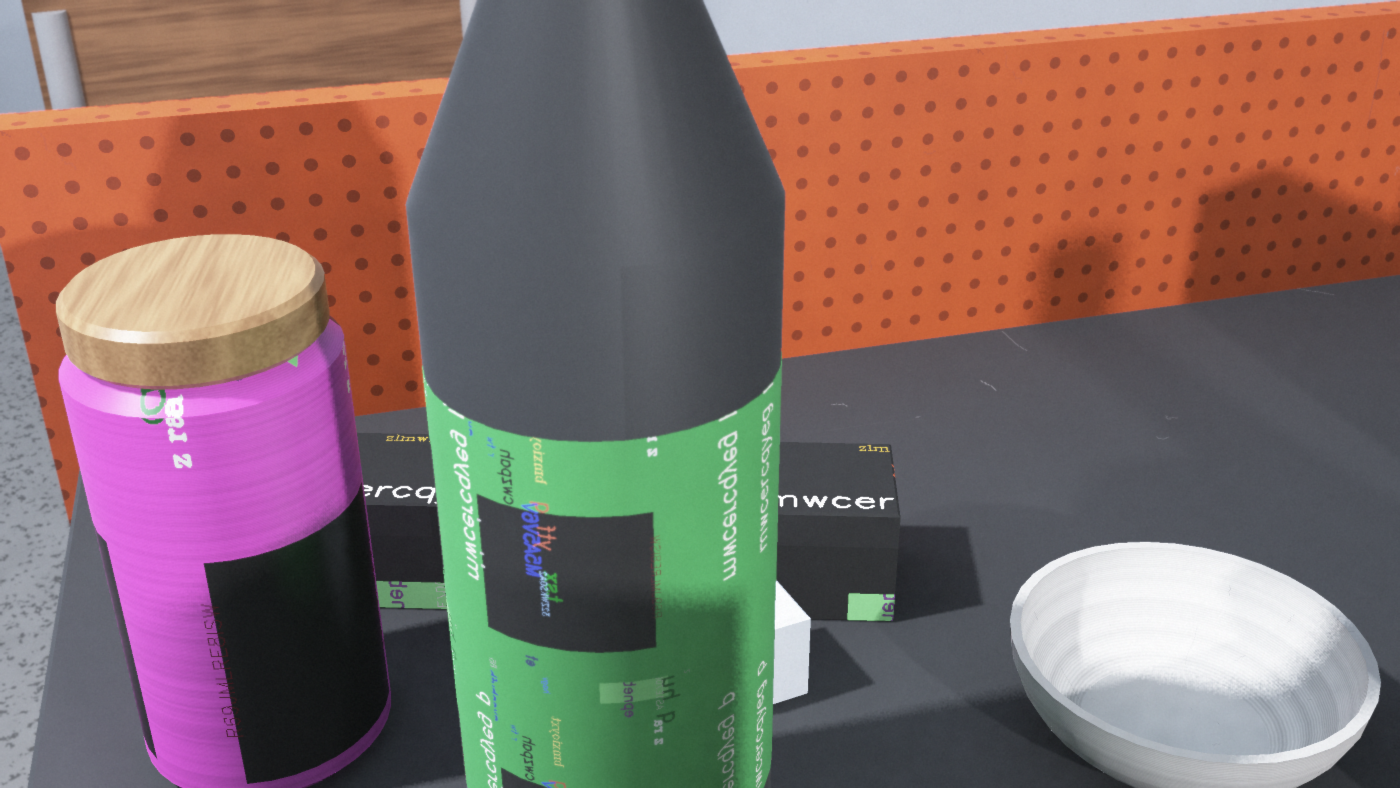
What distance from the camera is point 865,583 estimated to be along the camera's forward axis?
1.533 ft

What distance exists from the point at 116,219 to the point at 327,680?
0.230 metres

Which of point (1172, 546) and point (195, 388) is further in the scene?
point (1172, 546)

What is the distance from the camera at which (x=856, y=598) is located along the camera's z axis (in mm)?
470

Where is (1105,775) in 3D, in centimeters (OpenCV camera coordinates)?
(11.4, 10.7, 41.2)

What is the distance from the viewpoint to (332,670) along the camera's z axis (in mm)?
392

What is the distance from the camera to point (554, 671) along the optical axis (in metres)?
0.306

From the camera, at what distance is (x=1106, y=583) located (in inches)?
17.80

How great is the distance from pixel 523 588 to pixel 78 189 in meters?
0.316

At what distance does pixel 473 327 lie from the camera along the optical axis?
0.275 meters

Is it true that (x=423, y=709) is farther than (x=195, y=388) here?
Yes

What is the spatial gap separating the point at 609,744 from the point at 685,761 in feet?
0.062

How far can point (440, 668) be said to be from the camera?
454mm

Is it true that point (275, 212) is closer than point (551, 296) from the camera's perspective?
No

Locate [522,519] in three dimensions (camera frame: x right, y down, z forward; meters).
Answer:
(-0.035, 0.025, 0.290)

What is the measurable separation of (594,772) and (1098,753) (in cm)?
14.5

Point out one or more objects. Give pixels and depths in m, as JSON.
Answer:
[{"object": "jar", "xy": [228, 506], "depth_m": 0.354}]

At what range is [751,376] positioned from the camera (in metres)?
0.290
